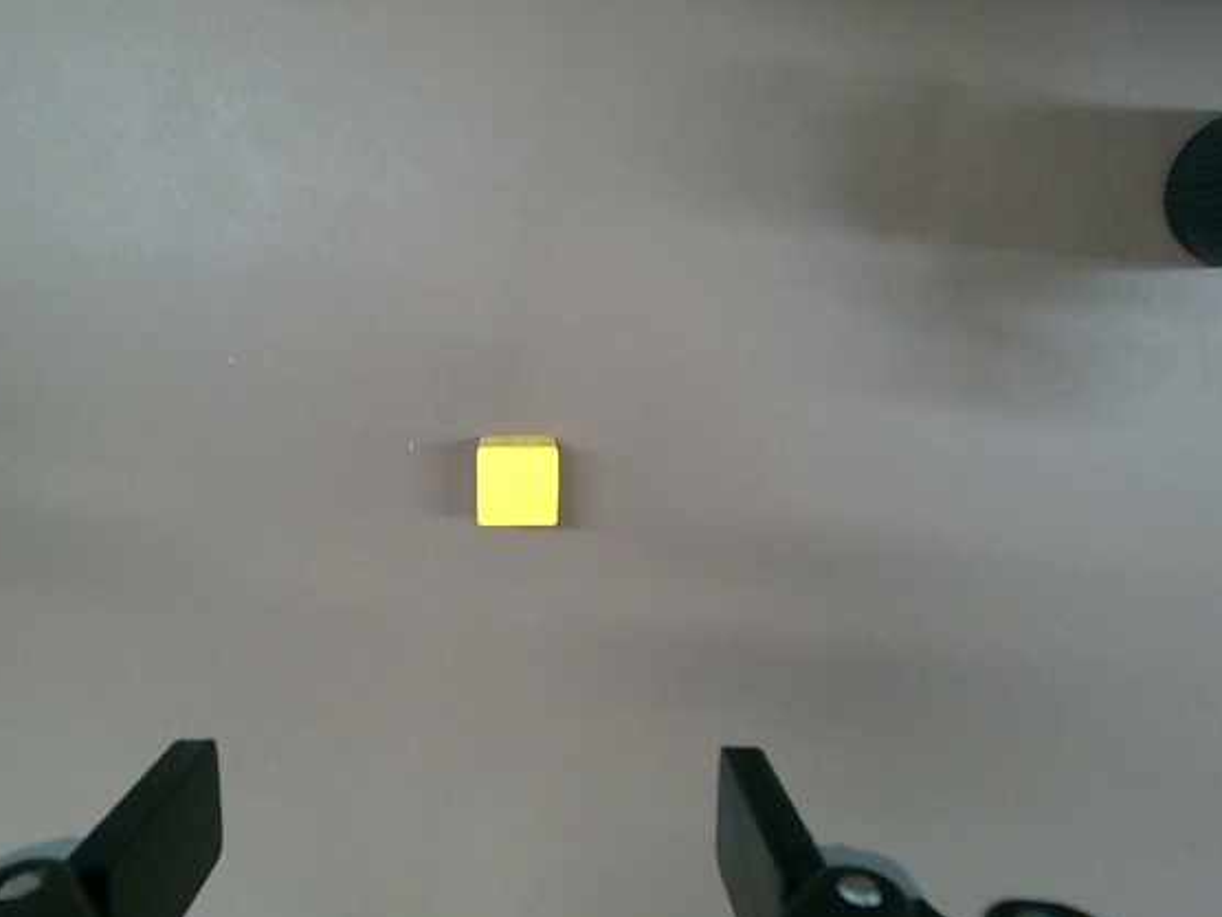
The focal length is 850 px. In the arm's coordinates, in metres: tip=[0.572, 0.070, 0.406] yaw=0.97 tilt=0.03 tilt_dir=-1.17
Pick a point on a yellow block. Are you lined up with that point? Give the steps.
Yellow block: at (519, 467)
Spot straight below the gripper: (519, 473)
Gap right in the picture: about 0.001 m
Gap up in the picture: about 0.004 m
Picture right, in the arm's axes = (cos(yaw), sin(yaw)) = (cos(0.97), sin(0.97)) = (0.565, 0.825)
Picture up, in the arm's axes = (-sin(yaw), cos(yaw)) = (-0.825, 0.565)
Move = gap right * picture right + gap up * picture up = 0.001 * (0.565, 0.825) + 0.004 * (-0.825, 0.565) = (-0.003, 0.003) m
Goal = tip + move = (0.572, 0.070) + (-0.003, 0.003) = (0.569, 0.073) m
Length of the move = sqrt((-0.003)^2 + 0.003^2) = 0.004 m
Lined up (within 0.02 m)? 0.004 < 0.02, so yes
